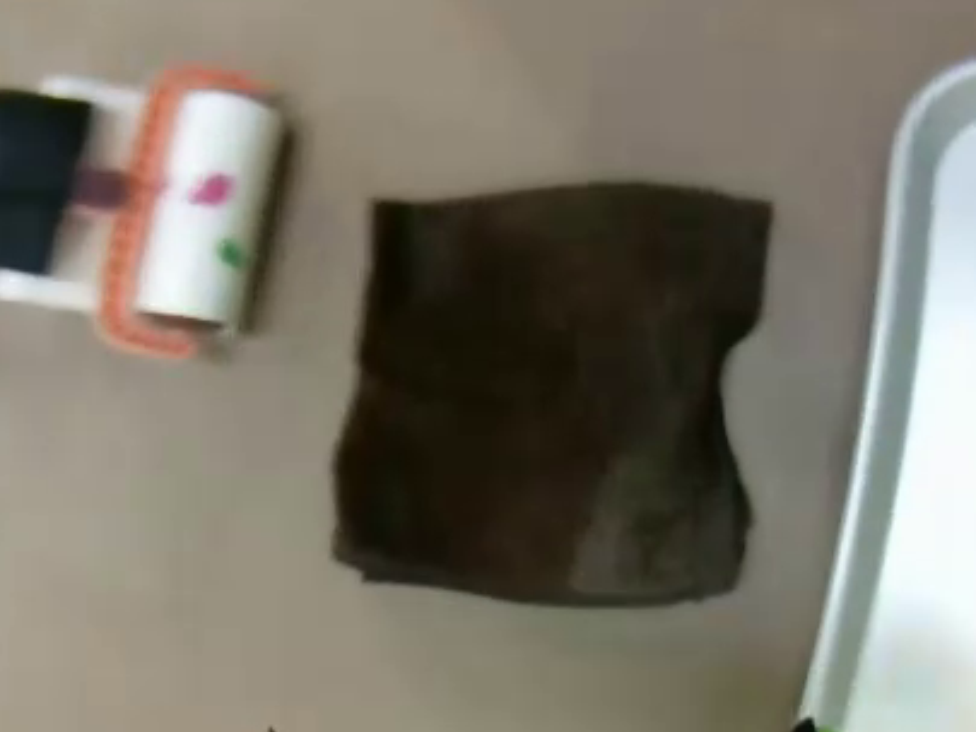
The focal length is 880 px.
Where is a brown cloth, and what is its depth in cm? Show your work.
Pixel: (536, 456)
Edge pixels: (534, 601), (564, 188)
Size in the image = √((564 − 534)² + (601 − 188)²) = 414 px
Real size ≈ 16.3 cm
Depth = focal length × real size ÷ size in the image = 880 × 16.3 ÷ 414 = 34.6 cm
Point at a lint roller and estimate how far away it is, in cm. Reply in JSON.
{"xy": [208, 138], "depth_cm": 35.3}
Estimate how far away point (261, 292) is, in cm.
40.2
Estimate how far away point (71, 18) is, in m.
0.472
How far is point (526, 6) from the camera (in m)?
0.352
